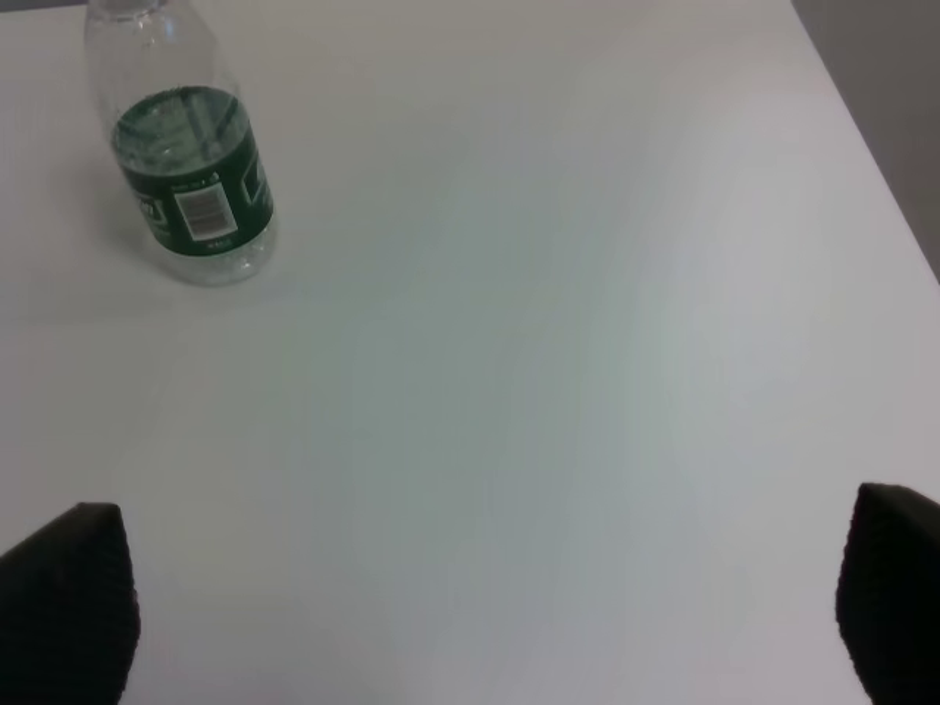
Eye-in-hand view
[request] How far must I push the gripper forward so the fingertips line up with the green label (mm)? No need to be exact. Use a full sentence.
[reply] For the fingertips to be even with the green label, the arm must advance 276 mm.
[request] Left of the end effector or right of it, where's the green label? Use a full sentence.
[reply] Compared with the jaws, the green label is off to the left.
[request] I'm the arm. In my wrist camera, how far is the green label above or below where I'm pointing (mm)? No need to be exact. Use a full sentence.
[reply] To line the gripper up with the green label in its own frame, it must move 15 mm up.
